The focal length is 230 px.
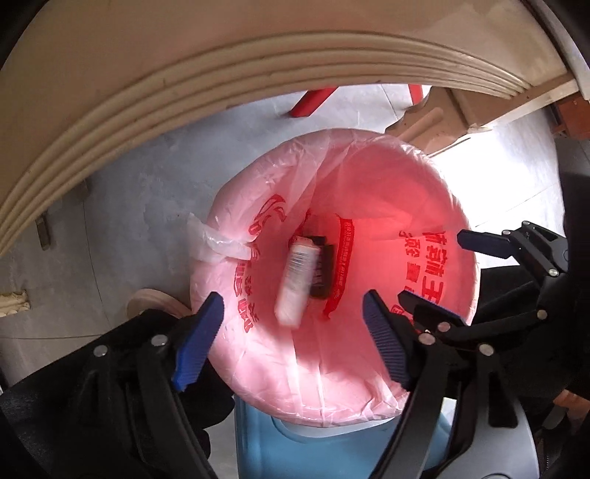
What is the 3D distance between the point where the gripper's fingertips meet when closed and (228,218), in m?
0.065

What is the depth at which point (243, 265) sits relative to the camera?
0.238 meters

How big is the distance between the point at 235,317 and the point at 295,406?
9.7 cm

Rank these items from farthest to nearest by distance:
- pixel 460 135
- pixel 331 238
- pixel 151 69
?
1. pixel 331 238
2. pixel 460 135
3. pixel 151 69

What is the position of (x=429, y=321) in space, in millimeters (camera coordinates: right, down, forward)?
(79, 49, 110)

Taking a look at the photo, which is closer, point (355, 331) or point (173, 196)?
point (355, 331)

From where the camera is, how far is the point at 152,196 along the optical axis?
15.11 inches

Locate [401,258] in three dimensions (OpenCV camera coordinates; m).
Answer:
(0.136, 0.027, 0.269)

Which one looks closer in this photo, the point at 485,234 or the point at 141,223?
the point at 485,234

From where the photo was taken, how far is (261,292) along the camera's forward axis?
0.306 m

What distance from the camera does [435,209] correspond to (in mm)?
187

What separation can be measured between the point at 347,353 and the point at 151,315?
27.3 centimetres

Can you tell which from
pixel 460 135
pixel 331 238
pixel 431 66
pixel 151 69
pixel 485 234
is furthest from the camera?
pixel 331 238

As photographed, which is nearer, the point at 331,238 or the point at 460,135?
the point at 460,135

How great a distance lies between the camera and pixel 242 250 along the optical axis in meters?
0.190

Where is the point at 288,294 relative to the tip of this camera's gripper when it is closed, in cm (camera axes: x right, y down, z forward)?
(-0.9, 4.5, 18.0)

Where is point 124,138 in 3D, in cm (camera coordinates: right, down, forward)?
(-5.7, -3.3, 5.4)

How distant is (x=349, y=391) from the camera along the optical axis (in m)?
0.186

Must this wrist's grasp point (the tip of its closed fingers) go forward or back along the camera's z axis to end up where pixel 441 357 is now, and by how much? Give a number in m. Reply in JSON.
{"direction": "back", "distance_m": 0.071}

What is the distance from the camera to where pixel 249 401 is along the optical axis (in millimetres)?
138

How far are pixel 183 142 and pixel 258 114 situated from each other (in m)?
0.164

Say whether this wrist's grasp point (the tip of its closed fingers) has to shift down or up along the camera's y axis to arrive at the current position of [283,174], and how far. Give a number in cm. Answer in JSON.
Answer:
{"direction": "up", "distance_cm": 8.1}

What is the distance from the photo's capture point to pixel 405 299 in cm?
13.1

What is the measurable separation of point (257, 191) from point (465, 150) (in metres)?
0.633

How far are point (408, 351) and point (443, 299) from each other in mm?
179

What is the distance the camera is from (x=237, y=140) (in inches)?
15.92

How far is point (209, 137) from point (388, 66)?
1.369 feet
